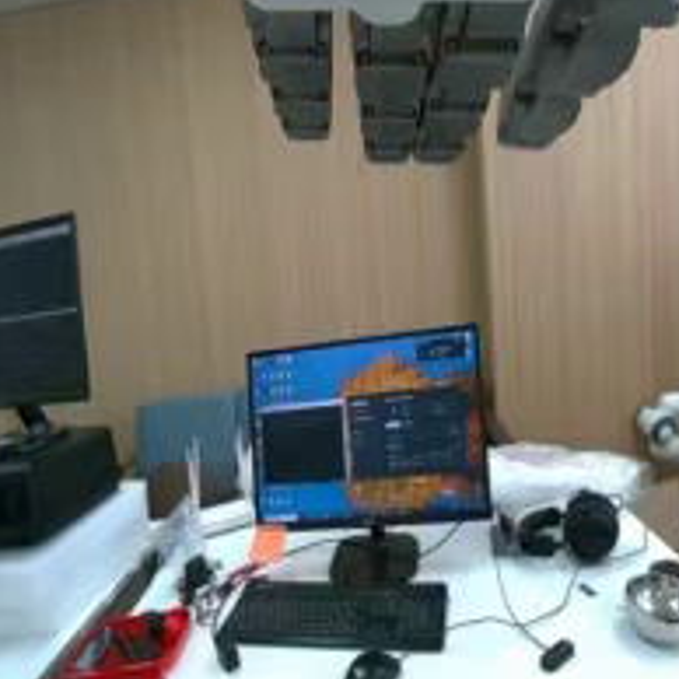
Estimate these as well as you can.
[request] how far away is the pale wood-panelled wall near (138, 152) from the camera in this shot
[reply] The pale wood-panelled wall near (138, 152) sits about 287.5 cm away.
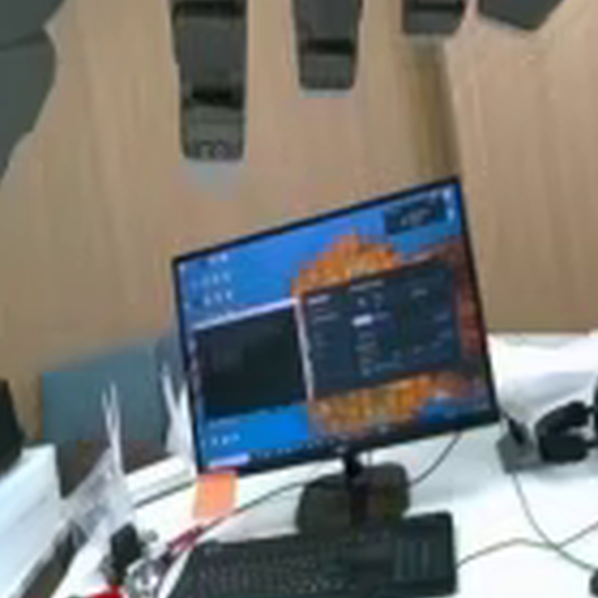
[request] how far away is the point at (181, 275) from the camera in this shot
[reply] The point at (181, 275) sits about 113.8 cm away.
